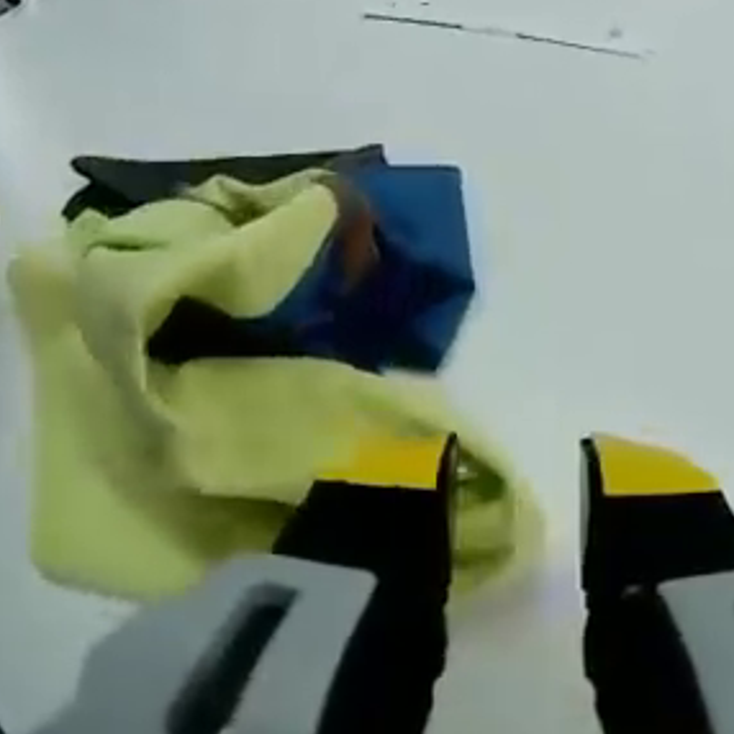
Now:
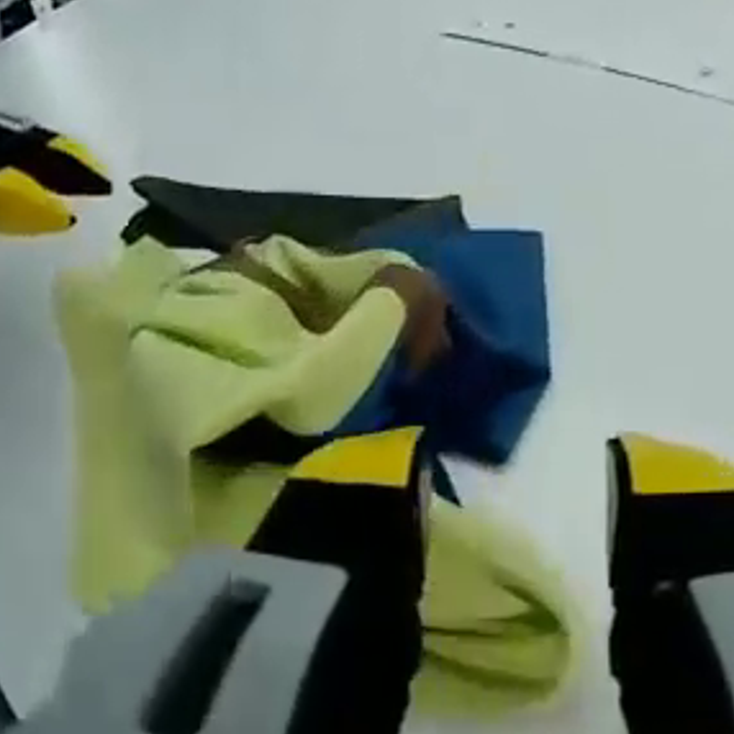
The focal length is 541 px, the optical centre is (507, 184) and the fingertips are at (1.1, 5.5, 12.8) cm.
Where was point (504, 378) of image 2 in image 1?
[426, 288]
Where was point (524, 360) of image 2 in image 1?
[446, 271]
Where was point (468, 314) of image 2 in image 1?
[393, 232]
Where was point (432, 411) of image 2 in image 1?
[366, 320]
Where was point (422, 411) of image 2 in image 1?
[358, 320]
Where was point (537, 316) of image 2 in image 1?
[458, 236]
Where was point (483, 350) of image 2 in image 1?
[409, 263]
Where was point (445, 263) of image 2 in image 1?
[369, 191]
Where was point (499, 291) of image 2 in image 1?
[421, 215]
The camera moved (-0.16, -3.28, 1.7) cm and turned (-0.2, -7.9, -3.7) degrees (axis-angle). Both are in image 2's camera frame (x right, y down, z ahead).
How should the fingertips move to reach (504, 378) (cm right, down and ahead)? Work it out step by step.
In image 1: (426, 288)
Lens distortion: small
Without the rotation = (426, 288) rotated by (0.2, 7.9, 3.7) degrees = (495, 282)
Parallax in y = 282 - 378 = -96 px
Pixels from centre = 282 - 184 = 98 px
Depth = (focal length × move down - pixels from centre × move ahead) / parallax = (541 × (-3.28) - 98 × 1.7) / (-96) = (-1774.48 - 166.6) / (-96) = -1941.08 / (-96) = 20.2 cm
Right of the camera ≈ -0.1 cm
Down from the camera ≈ 7.6 cm
From the fingertips = (right, down, depth) - fingertips = (-0.1, 7.6, 20.2) - (1.1, 5.5, 12.8) = (-1.2, 2.1, 7.4) cm
Between the fingers? no
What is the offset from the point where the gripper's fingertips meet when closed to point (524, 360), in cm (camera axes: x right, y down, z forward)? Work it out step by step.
In image 1: (446, 271)
Lens distortion: small
Without the rotation = (446, 271) rotated by (0.2, 7.9, 3.7) degrees = (515, 267)
Parallax in y = 267 - 360 = -93 px
Pixels from centre = 267 - 184 = 83 px
Depth = (focal length × move down - pixels from centre × move ahead) / parallax = (541 × (-3.28) - 83 × 1.7) / (-93) = (-1774.48 - 141.1) / (-93) = -1915.58 / (-93) = 20.6 cm
Right of the camera ≈ 0.7 cm
Down from the camera ≈ 6.9 cm
From the fingertips = (right, down, depth) - fingertips = (0.7, 6.9, 20.6) - (1.1, 5.5, 12.8) = (-0.4, 1.4, 7.8) cm
Between the fingers? no
